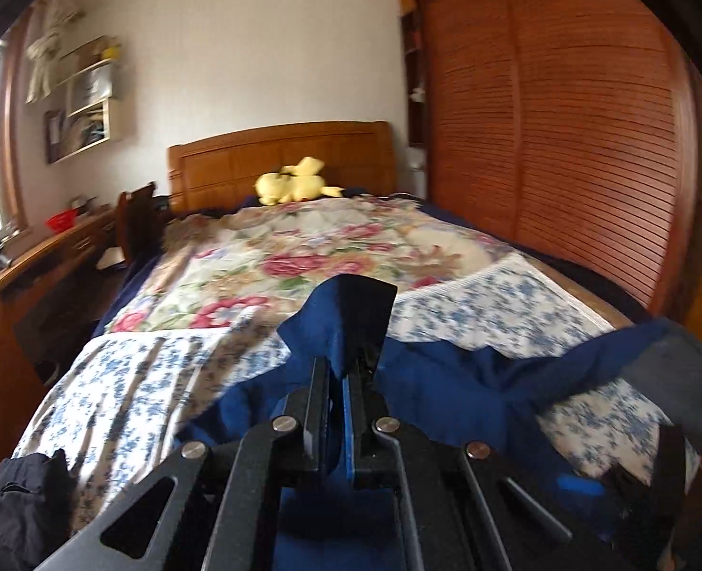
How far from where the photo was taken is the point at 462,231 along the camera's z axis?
3.243 ft

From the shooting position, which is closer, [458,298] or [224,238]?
[458,298]

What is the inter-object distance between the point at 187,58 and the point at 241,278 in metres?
1.629

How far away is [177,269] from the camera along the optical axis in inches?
37.50

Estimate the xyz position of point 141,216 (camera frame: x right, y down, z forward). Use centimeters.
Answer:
(-96.1, -32.2, 107.1)

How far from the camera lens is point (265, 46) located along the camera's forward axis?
1.360 m

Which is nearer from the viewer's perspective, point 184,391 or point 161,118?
point 184,391

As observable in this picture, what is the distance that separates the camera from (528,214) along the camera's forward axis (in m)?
0.995

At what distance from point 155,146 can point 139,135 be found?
0.507 feet

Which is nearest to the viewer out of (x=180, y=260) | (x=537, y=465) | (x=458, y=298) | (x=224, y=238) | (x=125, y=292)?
(x=537, y=465)

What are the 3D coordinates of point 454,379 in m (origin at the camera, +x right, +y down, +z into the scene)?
(0.173, 0.155, 0.450)

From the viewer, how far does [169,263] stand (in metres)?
1.010

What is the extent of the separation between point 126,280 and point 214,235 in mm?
500

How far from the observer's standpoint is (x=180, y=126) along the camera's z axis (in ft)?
4.678

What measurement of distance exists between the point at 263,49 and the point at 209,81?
40.3cm

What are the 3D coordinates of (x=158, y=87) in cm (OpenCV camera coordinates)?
(-121.7, -129.1, 124.7)

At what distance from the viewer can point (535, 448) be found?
0.982 ft

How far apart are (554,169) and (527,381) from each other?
2.724ft

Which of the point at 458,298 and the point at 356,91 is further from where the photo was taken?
the point at 356,91

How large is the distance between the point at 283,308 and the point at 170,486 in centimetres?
67.8

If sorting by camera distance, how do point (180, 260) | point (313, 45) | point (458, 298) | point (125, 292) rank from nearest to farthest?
point (458, 298) → point (125, 292) → point (180, 260) → point (313, 45)

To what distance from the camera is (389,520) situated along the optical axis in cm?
25.1

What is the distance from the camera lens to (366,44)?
1.523m
